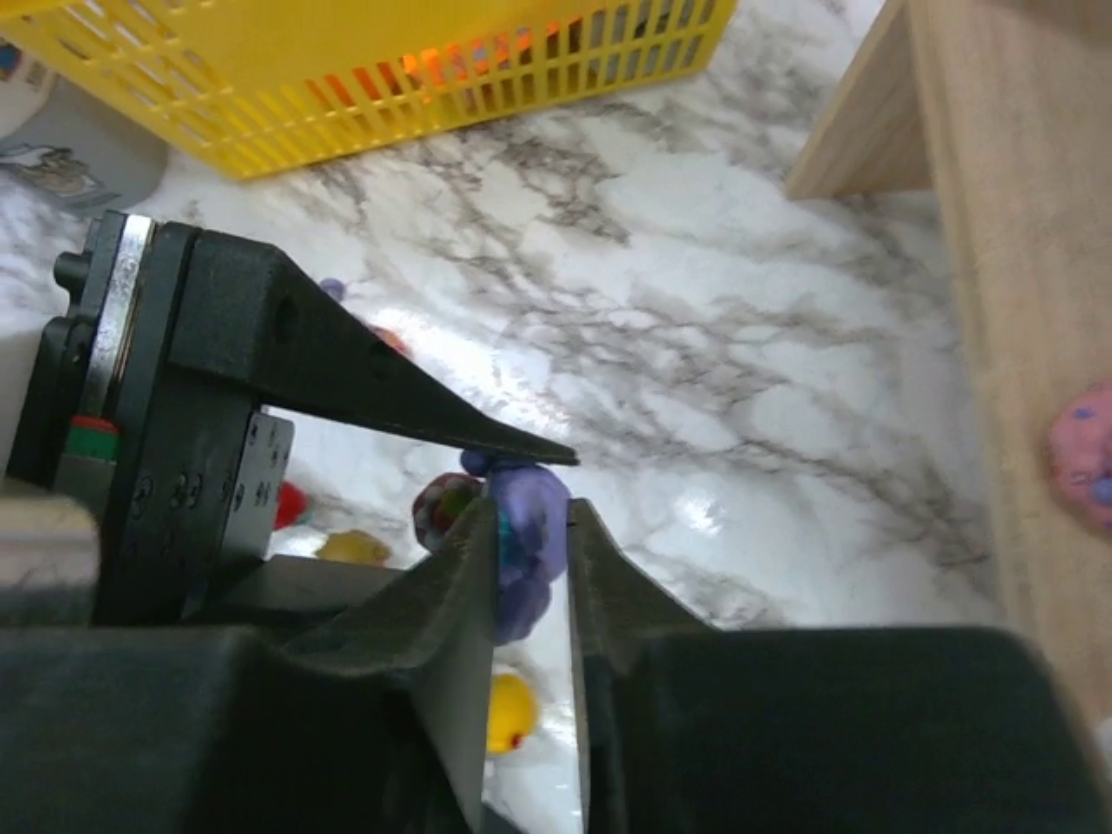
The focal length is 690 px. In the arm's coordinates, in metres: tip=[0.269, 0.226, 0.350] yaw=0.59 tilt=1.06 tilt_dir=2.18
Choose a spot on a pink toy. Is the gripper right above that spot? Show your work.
Pink toy: at (1083, 426)
Where the gripper would land: (541, 516)
Offset right in the image ~ 0.188 m
Offset up in the image ~ 0.031 m
Image right, in the arm's axes = (cos(yaw), sin(yaw)) = (cos(0.59), sin(0.59)) = (0.831, 0.556)
Image up, in the arm's axes = (-sin(yaw), cos(yaw)) = (-0.556, 0.831)
Move = offset right * image right + offset up * image up = 0.188 * (0.831, 0.556) + 0.031 * (-0.556, 0.831) = (0.139, 0.130) m
Target = tip + move = (0.269, 0.226) + (0.139, 0.130) = (0.408, 0.356) m
Length of the move = sqrt(0.139**2 + 0.130**2) = 0.190 m
Lined up (within 0.02 m)? 0.190 >= 0.02, so no
